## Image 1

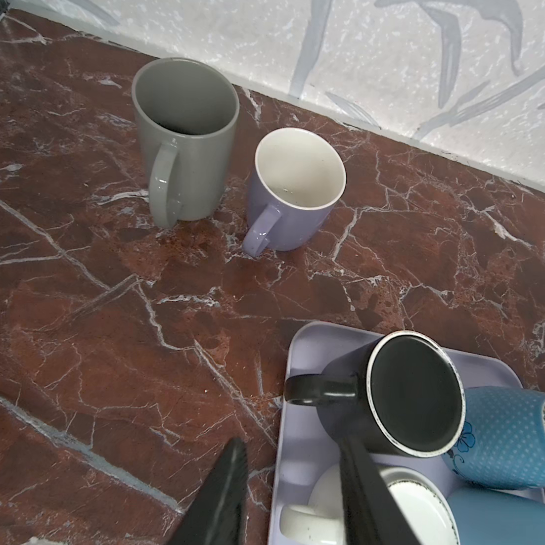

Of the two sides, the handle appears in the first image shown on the left.
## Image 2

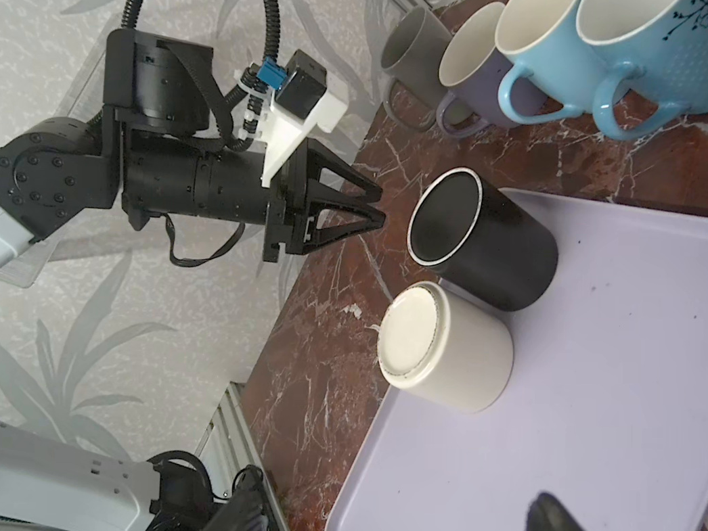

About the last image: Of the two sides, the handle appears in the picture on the right.
